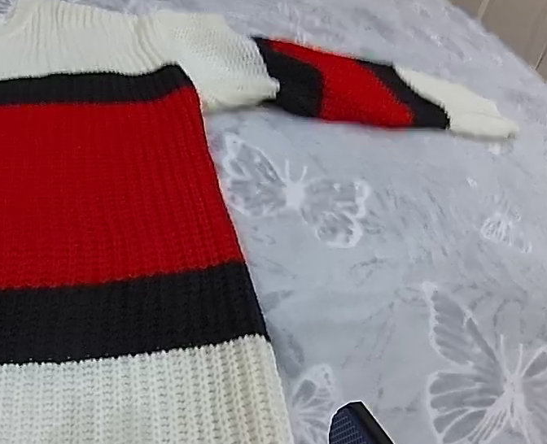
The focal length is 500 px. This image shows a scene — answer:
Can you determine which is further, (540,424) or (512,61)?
(512,61)

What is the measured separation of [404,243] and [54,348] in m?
0.235

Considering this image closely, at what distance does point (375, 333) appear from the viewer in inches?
10.85

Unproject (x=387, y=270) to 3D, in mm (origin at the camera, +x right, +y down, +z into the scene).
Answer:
(74, 29, 315)

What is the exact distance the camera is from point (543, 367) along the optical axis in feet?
0.976

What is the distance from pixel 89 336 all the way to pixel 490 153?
0.438m

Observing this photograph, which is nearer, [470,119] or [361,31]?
[470,119]

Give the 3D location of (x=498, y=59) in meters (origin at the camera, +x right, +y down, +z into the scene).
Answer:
(0.409, -0.281, 0.790)

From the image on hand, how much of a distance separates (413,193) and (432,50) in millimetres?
401

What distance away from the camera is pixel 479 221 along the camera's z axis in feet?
1.283

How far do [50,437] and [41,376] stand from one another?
28 millimetres

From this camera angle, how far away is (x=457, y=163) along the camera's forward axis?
448mm

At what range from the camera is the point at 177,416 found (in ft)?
0.644

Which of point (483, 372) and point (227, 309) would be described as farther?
point (483, 372)

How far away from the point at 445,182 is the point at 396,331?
0.182 meters

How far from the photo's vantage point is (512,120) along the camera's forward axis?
591 mm

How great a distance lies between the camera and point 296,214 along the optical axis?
32.8 cm

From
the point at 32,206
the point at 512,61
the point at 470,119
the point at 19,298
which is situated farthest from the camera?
the point at 512,61

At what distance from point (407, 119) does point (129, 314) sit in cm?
33.1

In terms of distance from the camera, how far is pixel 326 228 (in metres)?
0.327

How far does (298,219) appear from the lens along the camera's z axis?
0.324 metres

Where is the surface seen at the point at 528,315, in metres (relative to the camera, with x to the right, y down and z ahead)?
(0.190, 0.060, 0.329)

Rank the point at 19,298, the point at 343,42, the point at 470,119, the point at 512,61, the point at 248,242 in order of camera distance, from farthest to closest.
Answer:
1. the point at 512,61
2. the point at 343,42
3. the point at 470,119
4. the point at 248,242
5. the point at 19,298
